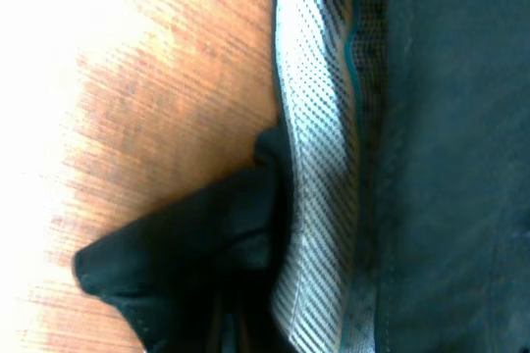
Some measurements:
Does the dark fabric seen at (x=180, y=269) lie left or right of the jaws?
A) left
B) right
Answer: A) left
